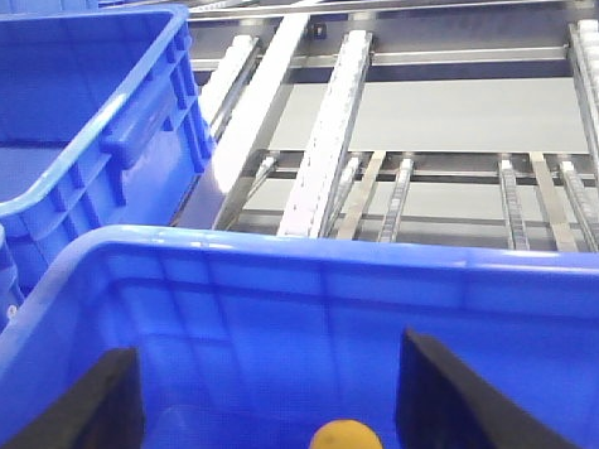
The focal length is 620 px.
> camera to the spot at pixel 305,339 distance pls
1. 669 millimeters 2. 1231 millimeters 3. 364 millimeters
3.
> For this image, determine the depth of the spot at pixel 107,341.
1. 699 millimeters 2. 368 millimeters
2.
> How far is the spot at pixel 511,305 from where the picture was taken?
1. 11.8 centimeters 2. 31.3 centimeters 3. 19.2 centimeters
2.
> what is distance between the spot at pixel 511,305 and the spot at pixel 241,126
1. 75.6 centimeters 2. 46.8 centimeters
2.
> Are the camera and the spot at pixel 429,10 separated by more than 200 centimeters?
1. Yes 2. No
2.
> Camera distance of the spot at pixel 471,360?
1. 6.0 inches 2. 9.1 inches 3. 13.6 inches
3.
